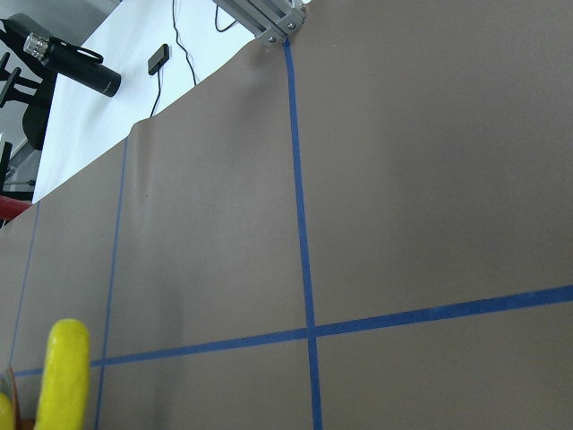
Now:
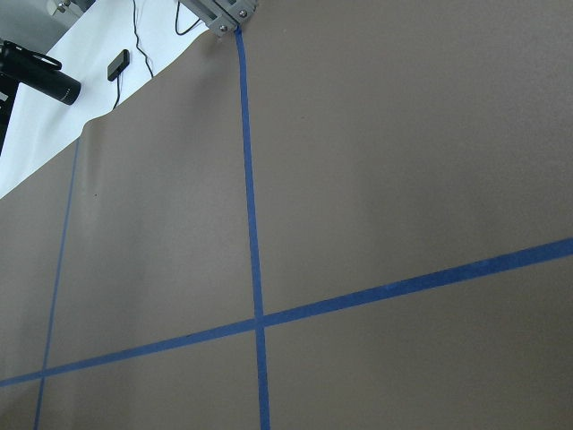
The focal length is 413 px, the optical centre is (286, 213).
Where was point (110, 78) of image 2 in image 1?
[151, 72]
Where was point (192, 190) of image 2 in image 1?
[243, 199]
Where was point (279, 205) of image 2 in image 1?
[329, 222]
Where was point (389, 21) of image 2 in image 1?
[441, 45]
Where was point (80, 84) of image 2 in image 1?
[120, 76]
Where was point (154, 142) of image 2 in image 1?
[203, 149]
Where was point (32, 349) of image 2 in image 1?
[91, 338]
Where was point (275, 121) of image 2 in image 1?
[324, 138]
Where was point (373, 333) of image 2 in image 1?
[422, 352]
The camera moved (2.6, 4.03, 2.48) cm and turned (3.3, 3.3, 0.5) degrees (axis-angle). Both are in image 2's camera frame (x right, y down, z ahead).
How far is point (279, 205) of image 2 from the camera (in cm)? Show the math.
In image 1: (329, 222)
Lens distortion: small
Corrected for the turn = (329, 222) rotated by (-3.3, -3.3, -0.5) degrees = (305, 245)
Disparity in y = 245 - 205 = 40 px
Pixels from centre = 245 - 213 = 32 px
Depth = (focal length · move down - pixels from centre · move ahead) / disparity = (413 · 4.03 - 32 · 2.48) / 40 = (1664.39 - 79.36) / 40 = 1585.03 / 40 = 39.6 cm
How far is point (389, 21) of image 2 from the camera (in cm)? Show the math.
In image 1: (441, 45)
Lens distortion: small
Corrected for the turn = (441, 45) rotated by (-3.3, -3.3, -0.5) degrees = (410, 74)
Disparity in y = 74 - 21 = 53 px
Pixels from centre = 74 - 213 = -139 px
Depth = (focal length · move down - pixels from centre · move ahead) / disparity = (413 · 4.03 - (-139) · 2.48) / 53 = (1664.39 - (-344.72)) / 53 = 2009.11 / 53 = 37.9 cm
